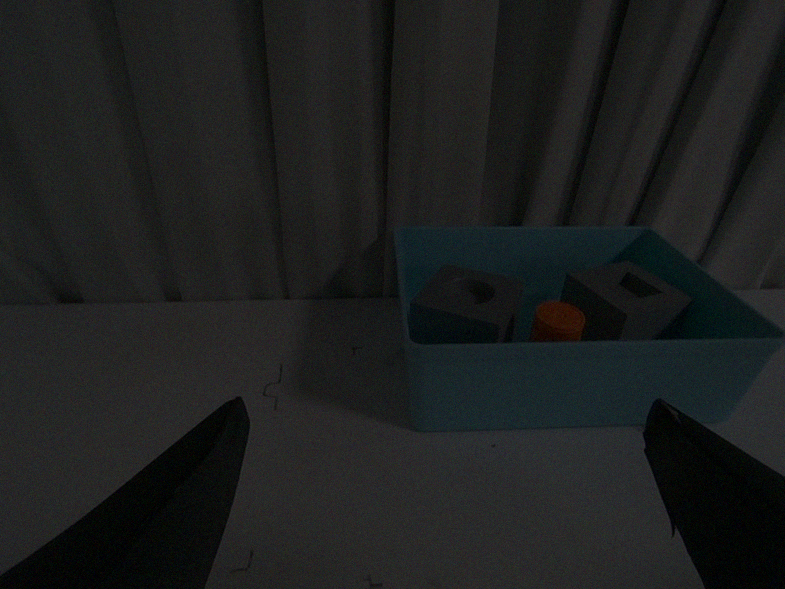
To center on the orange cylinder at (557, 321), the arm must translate right.
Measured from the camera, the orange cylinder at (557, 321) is forty-five centimetres away.
